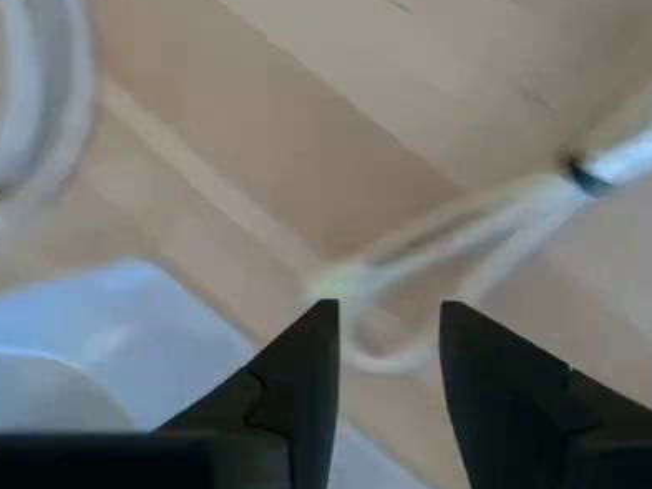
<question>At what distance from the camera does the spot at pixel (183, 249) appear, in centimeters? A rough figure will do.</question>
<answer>21 centimeters</answer>
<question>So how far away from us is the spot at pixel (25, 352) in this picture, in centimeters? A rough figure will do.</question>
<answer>27 centimeters</answer>
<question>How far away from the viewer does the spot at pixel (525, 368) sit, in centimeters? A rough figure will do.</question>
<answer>7 centimeters</answer>
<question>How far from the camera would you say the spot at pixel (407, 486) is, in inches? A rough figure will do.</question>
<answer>8 inches</answer>
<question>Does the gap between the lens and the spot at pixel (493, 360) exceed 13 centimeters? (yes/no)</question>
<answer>no</answer>
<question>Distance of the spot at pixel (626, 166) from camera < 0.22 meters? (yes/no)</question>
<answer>yes</answer>
